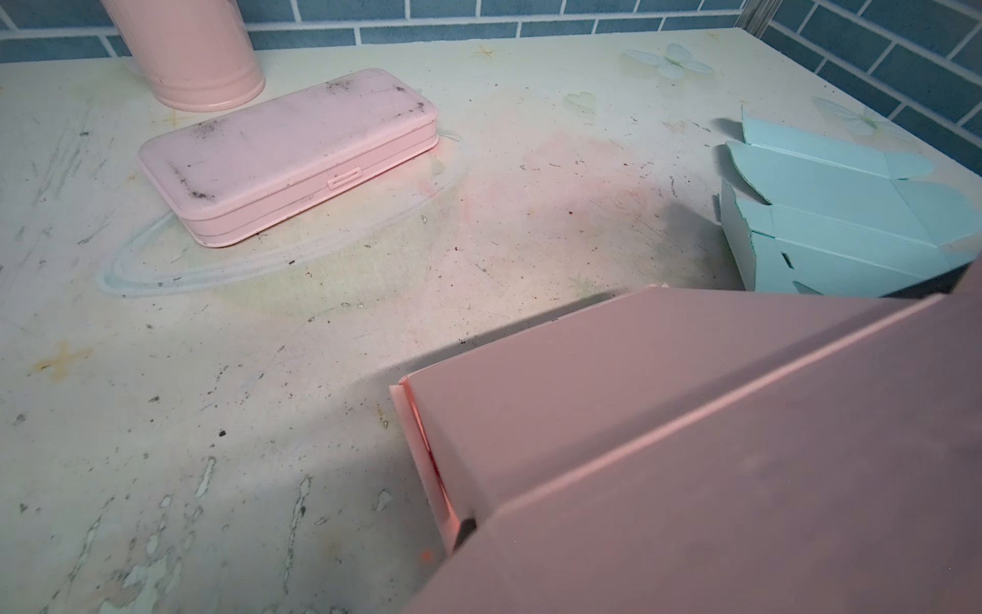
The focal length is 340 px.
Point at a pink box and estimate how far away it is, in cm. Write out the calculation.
Pixel: (243, 169)
Edges: (166, 200), (436, 109)
Span in pixels = sqrt((436 - 166)^2 + (200 - 109)^2) = 285 px
Real span: about 19.7 cm
Depth = focal length * real span / span in pixels = 340 * 19.7 / 285 = 23.5 cm
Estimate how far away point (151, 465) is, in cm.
16.2
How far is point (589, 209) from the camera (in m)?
0.288
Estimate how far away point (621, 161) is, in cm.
32.8
